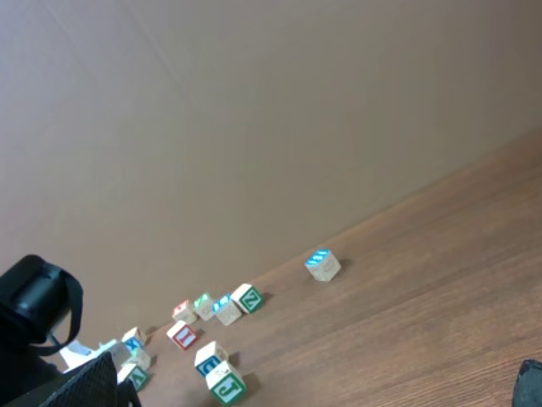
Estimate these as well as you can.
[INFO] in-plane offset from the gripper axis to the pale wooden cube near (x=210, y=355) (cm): left: 13; down: 27
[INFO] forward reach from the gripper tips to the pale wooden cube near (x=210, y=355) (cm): 31
